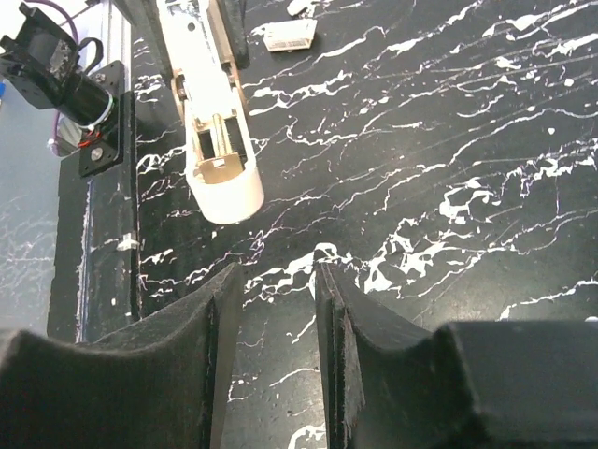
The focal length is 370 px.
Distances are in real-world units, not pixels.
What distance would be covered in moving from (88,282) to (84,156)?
0.617 feet

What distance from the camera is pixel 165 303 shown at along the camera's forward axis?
1.213 ft

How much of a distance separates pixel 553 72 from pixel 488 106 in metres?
0.06

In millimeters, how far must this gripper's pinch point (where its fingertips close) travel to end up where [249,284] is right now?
200

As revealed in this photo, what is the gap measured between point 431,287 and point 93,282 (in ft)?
1.20

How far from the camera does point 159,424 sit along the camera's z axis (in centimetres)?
6.1

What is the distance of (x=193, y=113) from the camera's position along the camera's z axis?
14.2 centimetres

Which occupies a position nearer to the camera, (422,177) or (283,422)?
(283,422)

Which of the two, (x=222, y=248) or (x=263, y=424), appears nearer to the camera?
(x=263, y=424)

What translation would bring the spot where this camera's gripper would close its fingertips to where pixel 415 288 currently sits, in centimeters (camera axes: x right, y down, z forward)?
(9.9, 3.1, 13.9)

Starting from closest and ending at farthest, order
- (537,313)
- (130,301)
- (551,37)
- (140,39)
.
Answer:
(537,313) → (551,37) → (130,301) → (140,39)

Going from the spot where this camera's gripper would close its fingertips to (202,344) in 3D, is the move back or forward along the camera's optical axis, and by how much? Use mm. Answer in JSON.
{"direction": "back", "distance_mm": 69}

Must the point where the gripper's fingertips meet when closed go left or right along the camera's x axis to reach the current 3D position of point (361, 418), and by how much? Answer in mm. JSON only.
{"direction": "right", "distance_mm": 19}

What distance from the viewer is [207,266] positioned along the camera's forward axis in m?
0.37

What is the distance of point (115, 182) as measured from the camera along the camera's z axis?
0.47 meters

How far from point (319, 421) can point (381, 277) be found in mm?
121

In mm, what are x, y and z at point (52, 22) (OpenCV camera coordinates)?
(-285, -236, 419)

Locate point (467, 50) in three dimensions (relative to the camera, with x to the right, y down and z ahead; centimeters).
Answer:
(16.1, -17.1, 34.9)

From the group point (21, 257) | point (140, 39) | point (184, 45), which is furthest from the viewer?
point (140, 39)

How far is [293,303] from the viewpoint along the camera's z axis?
32.1 cm

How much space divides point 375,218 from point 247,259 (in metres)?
0.13

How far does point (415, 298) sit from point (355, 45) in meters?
0.28

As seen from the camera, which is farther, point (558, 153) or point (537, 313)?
point (558, 153)

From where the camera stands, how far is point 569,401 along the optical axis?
1.18 inches

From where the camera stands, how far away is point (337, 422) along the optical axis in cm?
9.3

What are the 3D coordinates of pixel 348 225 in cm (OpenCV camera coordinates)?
(4.4, -0.2, 32.8)

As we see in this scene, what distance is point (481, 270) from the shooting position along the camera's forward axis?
0.28m
